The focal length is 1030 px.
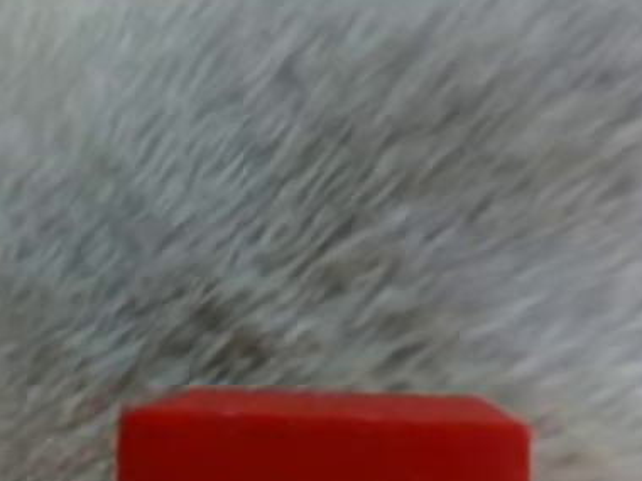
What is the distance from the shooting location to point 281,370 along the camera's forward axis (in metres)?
0.16

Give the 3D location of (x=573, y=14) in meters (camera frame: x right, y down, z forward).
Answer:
(0.038, -0.034, 0.162)

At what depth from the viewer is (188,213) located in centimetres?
16.0

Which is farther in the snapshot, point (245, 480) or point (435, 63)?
point (435, 63)

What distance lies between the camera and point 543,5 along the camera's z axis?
16.2 centimetres

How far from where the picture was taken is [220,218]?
16.0 centimetres

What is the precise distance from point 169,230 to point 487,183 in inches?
1.95

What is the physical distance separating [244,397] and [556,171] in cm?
7.4

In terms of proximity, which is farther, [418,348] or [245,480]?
[418,348]

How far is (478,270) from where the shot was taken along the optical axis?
0.526ft

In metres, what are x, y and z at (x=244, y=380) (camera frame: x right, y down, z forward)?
(-0.012, 0.022, 0.158)

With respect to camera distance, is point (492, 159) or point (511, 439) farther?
point (492, 159)

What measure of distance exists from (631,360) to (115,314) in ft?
0.26

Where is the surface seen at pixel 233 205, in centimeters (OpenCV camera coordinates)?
(-1.4, -0.6, 16.0)

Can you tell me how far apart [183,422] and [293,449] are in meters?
0.01

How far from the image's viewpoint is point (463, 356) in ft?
0.52

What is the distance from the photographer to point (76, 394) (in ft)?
0.52

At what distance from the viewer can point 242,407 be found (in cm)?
9.6

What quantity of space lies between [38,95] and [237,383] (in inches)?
2.16

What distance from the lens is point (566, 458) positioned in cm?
15.9

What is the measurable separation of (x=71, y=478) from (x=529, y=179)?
0.278 feet
